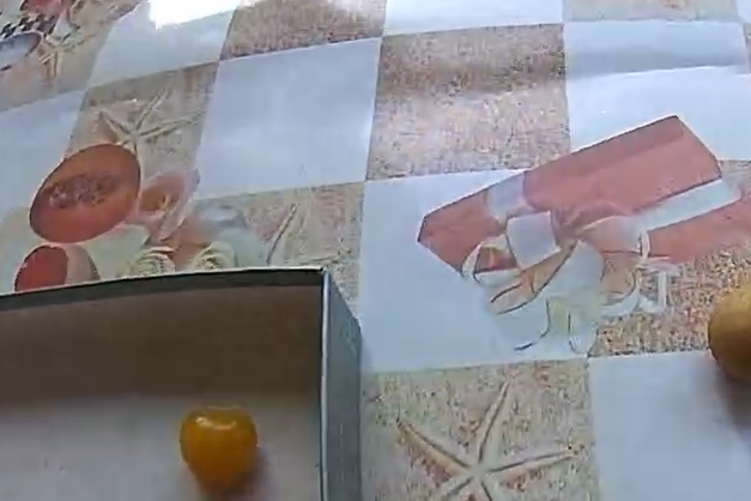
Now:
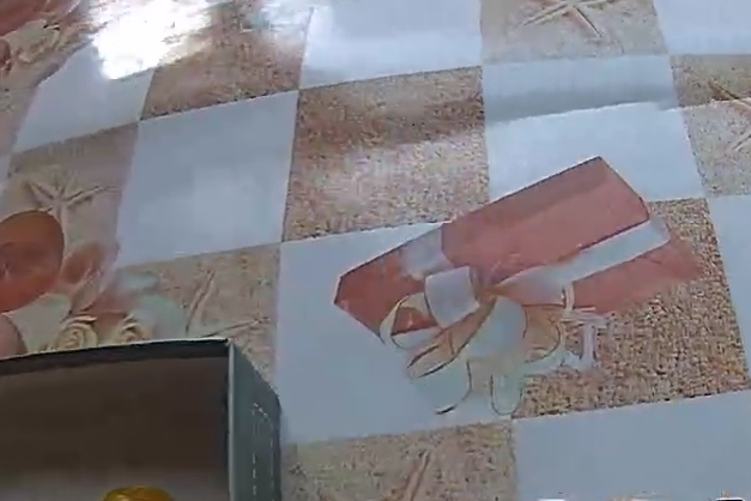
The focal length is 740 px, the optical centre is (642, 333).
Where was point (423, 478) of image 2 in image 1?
[500, 409]
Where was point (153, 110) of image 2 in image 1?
[233, 51]
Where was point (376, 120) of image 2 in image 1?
[459, 69]
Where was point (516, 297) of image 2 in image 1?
[595, 243]
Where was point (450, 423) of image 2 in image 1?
[529, 358]
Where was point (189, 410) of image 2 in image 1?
[277, 336]
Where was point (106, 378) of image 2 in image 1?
[191, 304]
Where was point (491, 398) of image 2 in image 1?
[568, 336]
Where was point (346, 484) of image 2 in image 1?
[426, 413]
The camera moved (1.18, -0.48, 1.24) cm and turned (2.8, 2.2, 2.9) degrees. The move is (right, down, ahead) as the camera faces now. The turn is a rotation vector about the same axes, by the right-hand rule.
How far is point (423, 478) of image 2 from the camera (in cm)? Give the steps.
In image 1: (500, 409)
Lens distortion: too large to triangulate
Estimated depth ≈ 18.1 cm
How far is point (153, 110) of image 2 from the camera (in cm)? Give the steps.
In image 1: (233, 51)
Lens distortion: too large to triangulate
Estimated depth ≈ 22.3 cm
